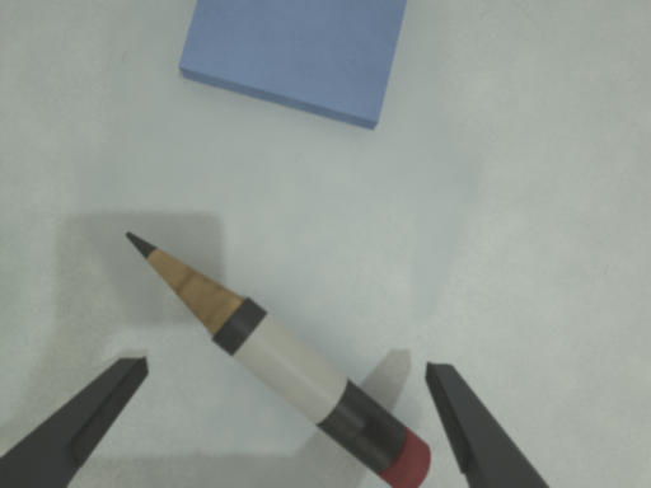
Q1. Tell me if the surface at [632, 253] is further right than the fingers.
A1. yes

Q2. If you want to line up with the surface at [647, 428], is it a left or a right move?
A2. right

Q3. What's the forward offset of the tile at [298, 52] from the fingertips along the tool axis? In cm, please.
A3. about 4.1 cm

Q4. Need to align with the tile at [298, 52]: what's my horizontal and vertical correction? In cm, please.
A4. right 0.2 cm, then up 8.6 cm

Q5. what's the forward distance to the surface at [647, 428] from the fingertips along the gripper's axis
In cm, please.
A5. about 1.3 cm

